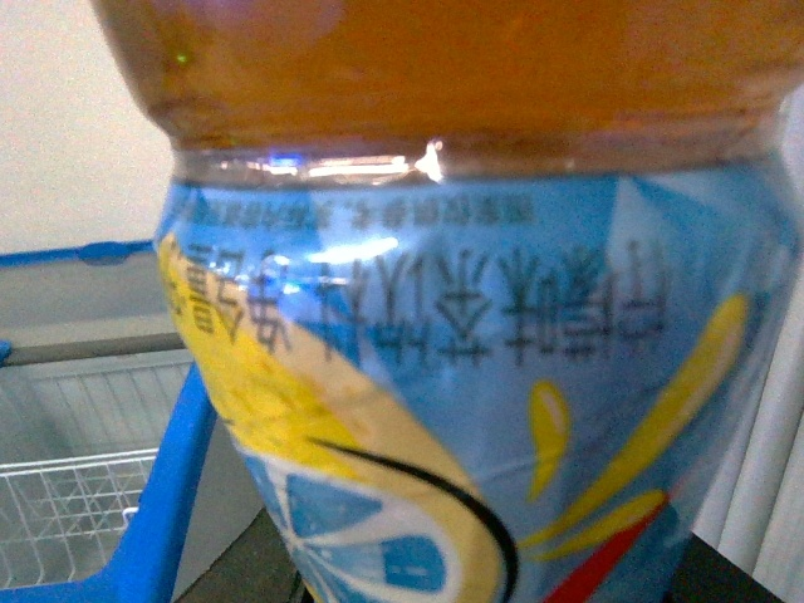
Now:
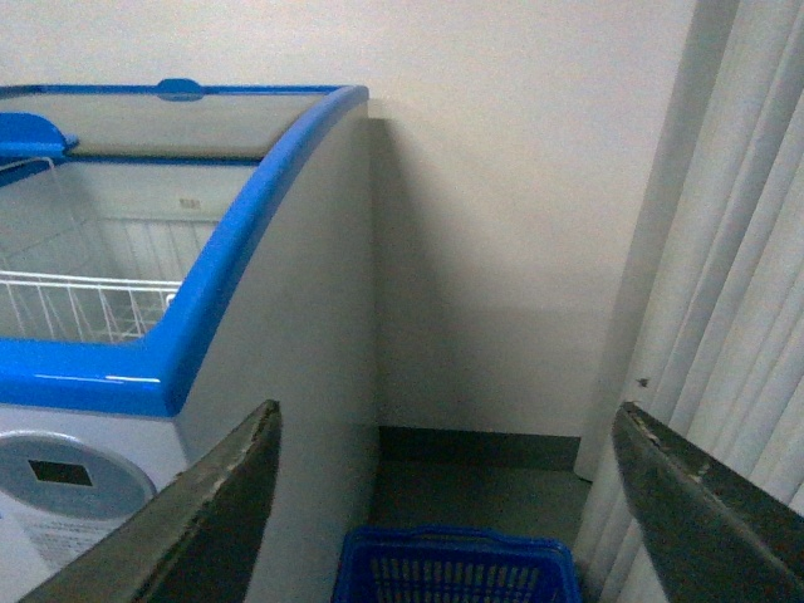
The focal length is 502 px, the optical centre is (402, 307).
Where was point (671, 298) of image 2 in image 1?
hidden
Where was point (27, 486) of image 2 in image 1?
out of view
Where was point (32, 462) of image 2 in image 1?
out of view
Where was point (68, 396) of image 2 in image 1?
out of view
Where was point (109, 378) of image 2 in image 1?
out of view
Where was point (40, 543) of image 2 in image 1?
out of view
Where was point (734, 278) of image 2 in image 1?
hidden
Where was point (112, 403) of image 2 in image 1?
out of view
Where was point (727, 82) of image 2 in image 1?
hidden
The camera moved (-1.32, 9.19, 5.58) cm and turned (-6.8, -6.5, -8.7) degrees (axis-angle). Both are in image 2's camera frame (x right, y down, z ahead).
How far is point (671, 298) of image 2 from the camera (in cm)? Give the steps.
In image 1: hidden, so can't triangulate
Depth by eye ~ 57.5 cm
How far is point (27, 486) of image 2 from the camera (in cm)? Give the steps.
In image 1: out of view, so can't triangulate
Depth by eye ~ 30.7 cm
